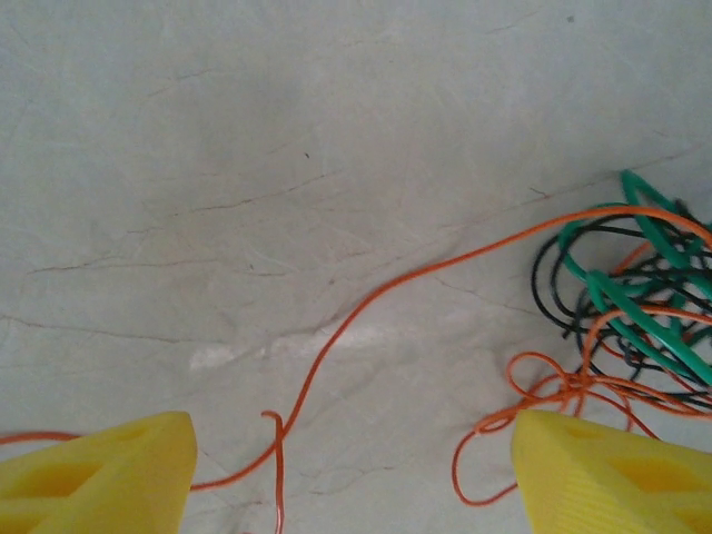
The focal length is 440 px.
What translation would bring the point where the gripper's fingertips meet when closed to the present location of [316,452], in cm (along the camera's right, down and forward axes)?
(-1.3, 3.1, 6.5)

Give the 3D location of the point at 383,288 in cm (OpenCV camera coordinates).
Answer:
(1.1, 0.7, 14.1)

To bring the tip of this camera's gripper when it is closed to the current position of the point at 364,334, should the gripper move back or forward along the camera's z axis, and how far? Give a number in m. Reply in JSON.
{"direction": "forward", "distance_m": 0.053}

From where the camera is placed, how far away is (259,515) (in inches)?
6.35

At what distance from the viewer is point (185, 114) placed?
0.11 m

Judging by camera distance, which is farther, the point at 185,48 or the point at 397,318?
the point at 397,318

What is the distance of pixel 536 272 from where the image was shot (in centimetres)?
15.0

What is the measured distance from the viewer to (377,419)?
159 mm

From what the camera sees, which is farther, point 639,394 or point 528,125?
point 639,394

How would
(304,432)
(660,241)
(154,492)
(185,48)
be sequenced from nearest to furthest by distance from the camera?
(154,492) → (185,48) → (660,241) → (304,432)

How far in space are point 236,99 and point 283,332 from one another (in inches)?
2.74

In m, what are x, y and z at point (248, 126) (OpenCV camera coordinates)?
(-0.027, -0.038, 0.117)

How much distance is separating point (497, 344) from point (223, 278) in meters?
0.10

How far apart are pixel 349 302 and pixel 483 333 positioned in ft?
0.17

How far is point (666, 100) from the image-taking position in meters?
0.14

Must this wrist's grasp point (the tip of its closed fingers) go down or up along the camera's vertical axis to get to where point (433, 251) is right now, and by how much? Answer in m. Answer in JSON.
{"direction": "up", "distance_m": 0.041}

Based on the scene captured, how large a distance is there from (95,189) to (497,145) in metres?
0.12

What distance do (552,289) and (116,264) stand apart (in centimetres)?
14.2

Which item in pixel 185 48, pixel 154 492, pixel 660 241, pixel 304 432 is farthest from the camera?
pixel 304 432

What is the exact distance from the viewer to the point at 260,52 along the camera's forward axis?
112mm

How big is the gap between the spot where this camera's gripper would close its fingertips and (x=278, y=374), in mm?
56

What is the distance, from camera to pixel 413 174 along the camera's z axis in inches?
5.17

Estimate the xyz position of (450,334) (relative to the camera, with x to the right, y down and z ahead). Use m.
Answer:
(0.035, 0.023, 0.153)

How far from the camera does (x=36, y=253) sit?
11.6cm

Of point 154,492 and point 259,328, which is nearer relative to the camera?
point 154,492

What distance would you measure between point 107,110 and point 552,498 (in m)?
0.13

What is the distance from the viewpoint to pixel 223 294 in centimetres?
13.1
